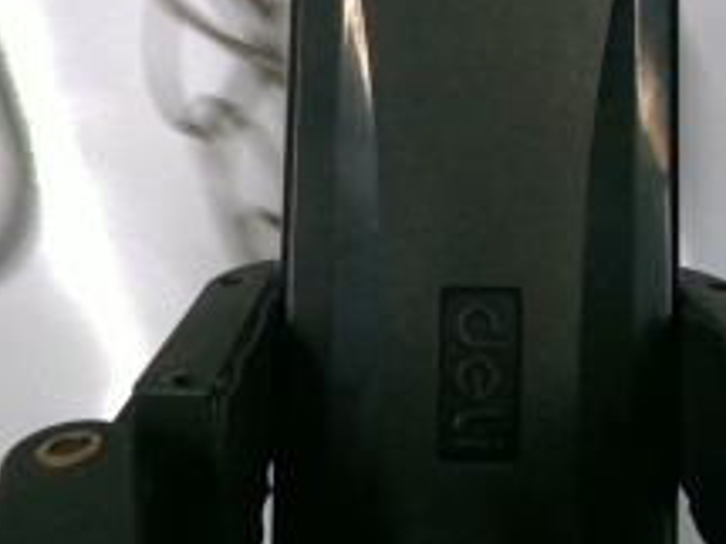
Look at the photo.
So how far away from us is the point at (690, 413) in this picture?

approx. 76mm

Point to the scribble, then give the depth in millimetres.

(200, 42), 119mm

Under 300mm from the camera, the point at (244, 167)? True or false?

true

